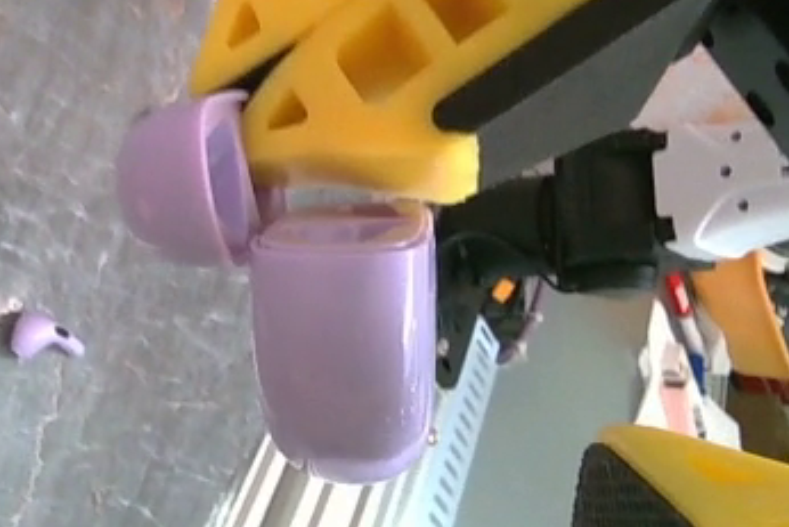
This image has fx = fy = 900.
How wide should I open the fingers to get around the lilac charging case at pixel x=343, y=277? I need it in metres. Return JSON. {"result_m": 0.019}
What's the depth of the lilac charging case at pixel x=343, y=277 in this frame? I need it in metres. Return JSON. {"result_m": 0.093}
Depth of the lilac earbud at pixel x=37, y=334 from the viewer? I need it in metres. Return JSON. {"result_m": 0.319}
